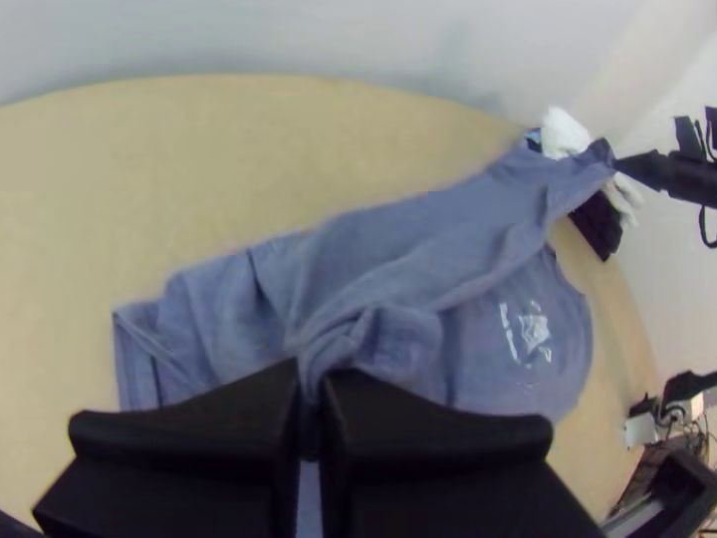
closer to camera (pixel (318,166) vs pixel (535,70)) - Pixel (318,166)
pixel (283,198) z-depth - 317mm
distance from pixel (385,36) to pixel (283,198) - 364mm
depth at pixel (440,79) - 603mm
